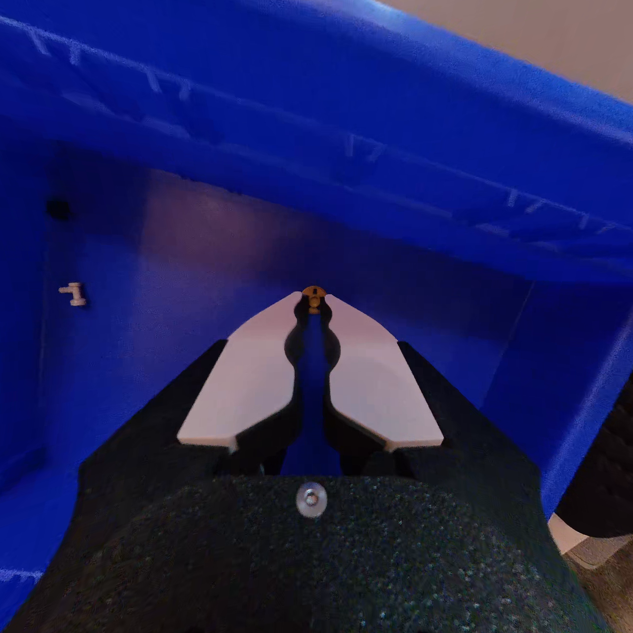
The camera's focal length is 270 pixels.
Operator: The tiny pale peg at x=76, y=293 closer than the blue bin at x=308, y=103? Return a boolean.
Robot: false
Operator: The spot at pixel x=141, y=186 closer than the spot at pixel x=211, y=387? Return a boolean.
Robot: false
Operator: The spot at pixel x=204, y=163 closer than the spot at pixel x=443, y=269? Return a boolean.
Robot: true
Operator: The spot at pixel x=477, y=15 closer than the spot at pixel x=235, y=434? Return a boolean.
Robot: false
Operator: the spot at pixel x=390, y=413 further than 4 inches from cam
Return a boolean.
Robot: false
